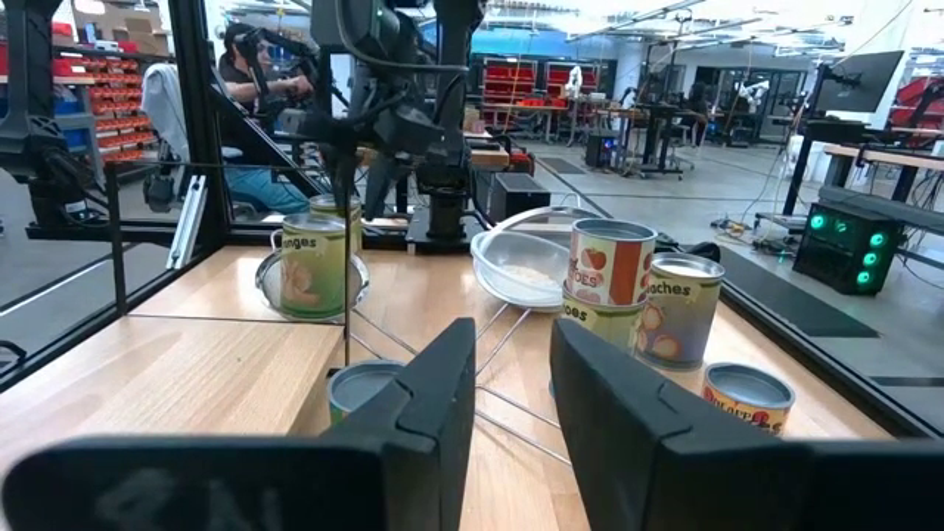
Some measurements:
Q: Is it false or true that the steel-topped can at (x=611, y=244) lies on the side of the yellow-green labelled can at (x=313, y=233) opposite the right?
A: False.
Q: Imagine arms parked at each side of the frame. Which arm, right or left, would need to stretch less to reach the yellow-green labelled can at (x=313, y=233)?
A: Left.
